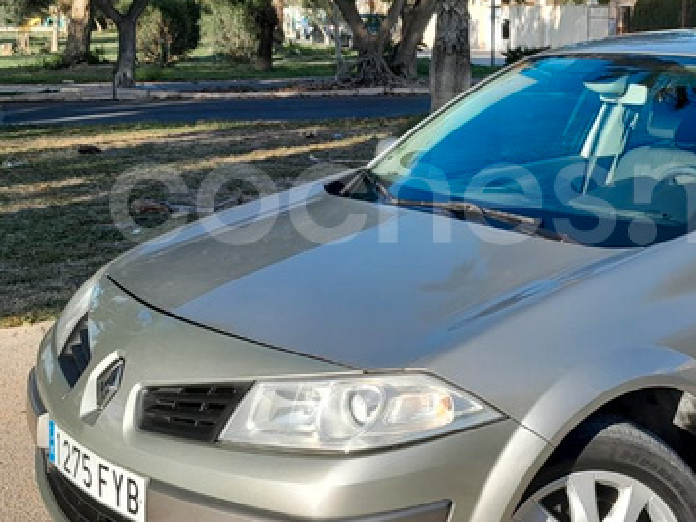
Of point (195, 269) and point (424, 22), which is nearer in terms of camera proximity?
point (195, 269)

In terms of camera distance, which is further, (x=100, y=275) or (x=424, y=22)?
(x=424, y=22)

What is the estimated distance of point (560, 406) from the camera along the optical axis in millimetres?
2681

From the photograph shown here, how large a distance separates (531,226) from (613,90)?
88cm

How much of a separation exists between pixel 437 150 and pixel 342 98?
20.4m

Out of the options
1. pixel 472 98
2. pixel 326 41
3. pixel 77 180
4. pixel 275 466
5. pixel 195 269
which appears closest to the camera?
pixel 275 466

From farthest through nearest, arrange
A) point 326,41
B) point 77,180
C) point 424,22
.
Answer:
point 326,41 → point 424,22 → point 77,180

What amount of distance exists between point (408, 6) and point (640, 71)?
2872 centimetres

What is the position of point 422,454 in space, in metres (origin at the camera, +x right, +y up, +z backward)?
(0.16, -0.42, -2.61)

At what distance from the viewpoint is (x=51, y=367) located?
345 cm

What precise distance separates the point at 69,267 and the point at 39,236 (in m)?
1.12

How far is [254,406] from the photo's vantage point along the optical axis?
2737 millimetres

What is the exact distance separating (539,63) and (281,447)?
2213mm

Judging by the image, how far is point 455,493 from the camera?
263 centimetres

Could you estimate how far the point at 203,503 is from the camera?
2.72 metres

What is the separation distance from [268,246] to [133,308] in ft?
1.45

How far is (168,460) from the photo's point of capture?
9.16 ft

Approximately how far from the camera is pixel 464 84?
1124 centimetres

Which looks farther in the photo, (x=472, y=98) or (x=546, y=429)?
(x=472, y=98)

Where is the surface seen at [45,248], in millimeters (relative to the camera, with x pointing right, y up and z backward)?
(-1938, 91, -7971)

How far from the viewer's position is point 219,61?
40.7 meters

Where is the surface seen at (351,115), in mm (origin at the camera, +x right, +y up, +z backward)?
(70, 2323, -19005)

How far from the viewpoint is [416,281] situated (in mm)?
3011
